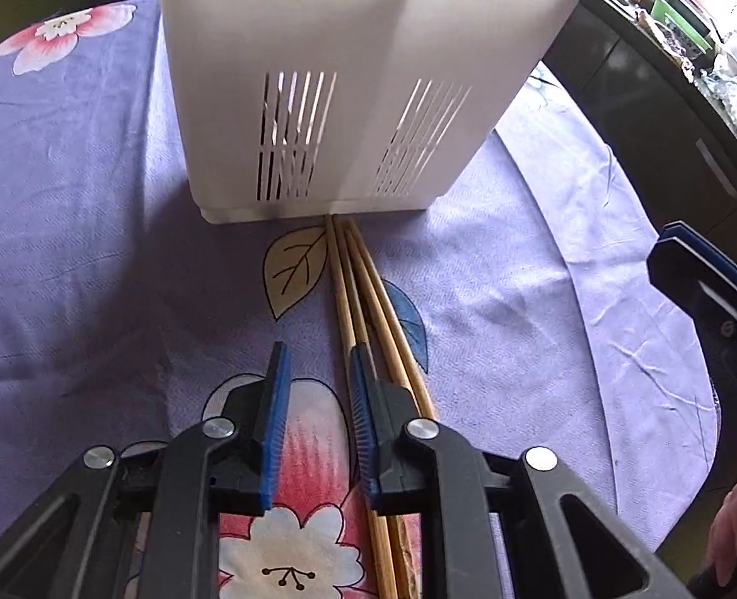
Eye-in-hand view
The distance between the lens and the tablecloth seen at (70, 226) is 15.6 cm.
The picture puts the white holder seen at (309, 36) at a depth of 9.1 cm.
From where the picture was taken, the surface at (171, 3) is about 6.9 cm away.
